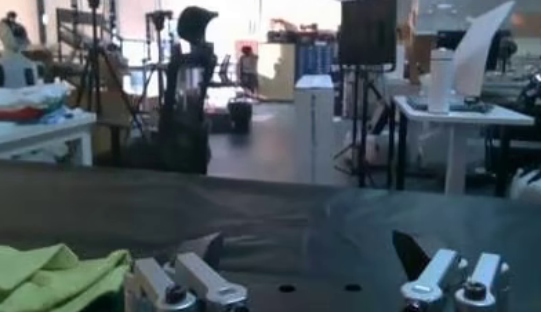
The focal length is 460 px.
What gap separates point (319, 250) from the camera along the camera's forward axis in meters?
0.473

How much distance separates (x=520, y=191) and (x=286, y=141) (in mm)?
2646

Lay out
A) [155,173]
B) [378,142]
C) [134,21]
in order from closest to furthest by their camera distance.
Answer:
[155,173], [378,142], [134,21]

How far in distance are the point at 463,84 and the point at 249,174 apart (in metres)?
1.852

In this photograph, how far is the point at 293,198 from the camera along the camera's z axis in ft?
2.048

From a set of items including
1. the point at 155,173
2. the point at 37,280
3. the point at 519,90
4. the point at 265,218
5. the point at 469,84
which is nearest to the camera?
the point at 37,280

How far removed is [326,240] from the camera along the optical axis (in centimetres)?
49.6

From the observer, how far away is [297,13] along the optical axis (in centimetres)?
676.7

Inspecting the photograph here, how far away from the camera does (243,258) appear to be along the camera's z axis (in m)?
0.454

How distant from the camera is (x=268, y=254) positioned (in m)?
0.463

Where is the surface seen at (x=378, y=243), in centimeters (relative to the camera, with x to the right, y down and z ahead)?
(11.6, 9.3, 48.7)

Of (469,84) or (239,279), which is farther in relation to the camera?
(469,84)

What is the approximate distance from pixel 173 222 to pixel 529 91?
2570 mm

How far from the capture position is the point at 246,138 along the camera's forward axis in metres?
4.926

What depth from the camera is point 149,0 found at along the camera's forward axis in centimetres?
634.0

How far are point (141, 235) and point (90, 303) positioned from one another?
140 millimetres

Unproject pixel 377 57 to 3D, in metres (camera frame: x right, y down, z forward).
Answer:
(0.520, -0.479, 2.167)

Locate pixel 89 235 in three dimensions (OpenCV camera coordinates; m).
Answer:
(-0.199, 0.087, 0.510)

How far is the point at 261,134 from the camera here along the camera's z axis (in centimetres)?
517.8

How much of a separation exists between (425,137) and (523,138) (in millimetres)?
858

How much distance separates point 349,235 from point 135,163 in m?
1.797

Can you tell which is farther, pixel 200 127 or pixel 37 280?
pixel 200 127
